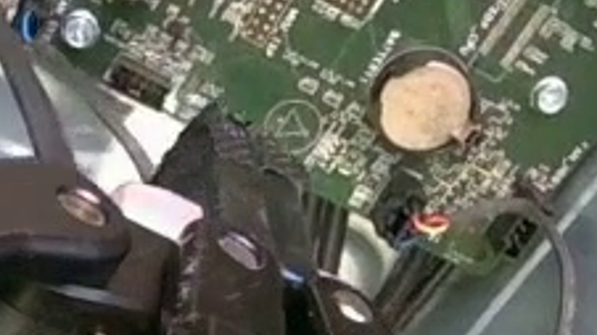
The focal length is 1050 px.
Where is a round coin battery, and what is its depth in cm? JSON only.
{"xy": [423, 98], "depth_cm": 21.8}
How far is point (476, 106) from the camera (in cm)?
22.0
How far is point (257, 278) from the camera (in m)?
0.12
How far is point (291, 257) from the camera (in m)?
0.14
